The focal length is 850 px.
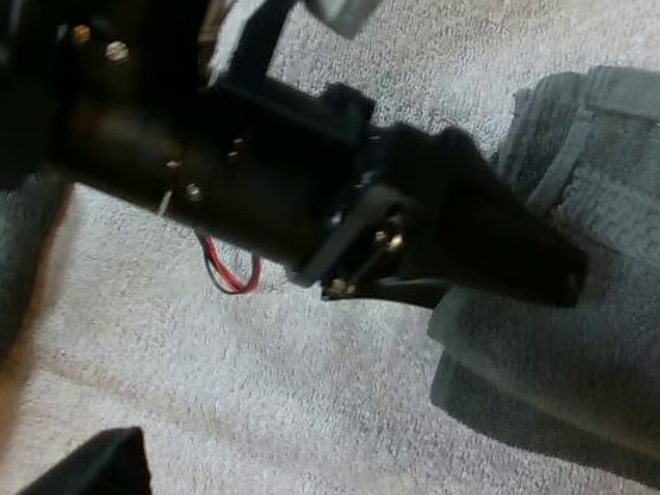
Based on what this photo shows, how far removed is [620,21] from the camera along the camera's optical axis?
0.372 meters

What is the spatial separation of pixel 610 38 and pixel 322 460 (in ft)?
0.741

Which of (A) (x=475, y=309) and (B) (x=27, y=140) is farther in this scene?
(A) (x=475, y=309)

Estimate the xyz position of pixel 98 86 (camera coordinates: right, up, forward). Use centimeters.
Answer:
(-6.2, 4.3, 23.6)

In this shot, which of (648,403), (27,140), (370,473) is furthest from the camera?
(370,473)

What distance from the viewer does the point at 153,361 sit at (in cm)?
45.0

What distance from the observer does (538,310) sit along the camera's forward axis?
1.121 feet

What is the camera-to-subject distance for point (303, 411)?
398mm

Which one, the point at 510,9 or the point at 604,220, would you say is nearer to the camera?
the point at 604,220

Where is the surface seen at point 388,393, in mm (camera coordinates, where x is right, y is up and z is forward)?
(26, -65, 379)

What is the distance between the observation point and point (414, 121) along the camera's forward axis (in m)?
0.411

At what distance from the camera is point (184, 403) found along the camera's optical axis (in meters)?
0.433

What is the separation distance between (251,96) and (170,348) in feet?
0.737

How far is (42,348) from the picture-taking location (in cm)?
49.1

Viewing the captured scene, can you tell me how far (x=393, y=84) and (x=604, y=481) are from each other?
210 mm

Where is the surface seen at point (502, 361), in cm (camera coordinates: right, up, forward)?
(7.2, -4.7, 35.0)

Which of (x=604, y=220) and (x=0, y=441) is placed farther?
(x=0, y=441)

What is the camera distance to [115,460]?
0.094 metres

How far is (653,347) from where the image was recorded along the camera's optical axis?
324 mm

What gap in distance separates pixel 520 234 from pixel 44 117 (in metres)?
0.149

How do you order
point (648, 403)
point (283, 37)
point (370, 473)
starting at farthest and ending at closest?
point (283, 37) → point (370, 473) → point (648, 403)

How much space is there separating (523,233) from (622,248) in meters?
0.083
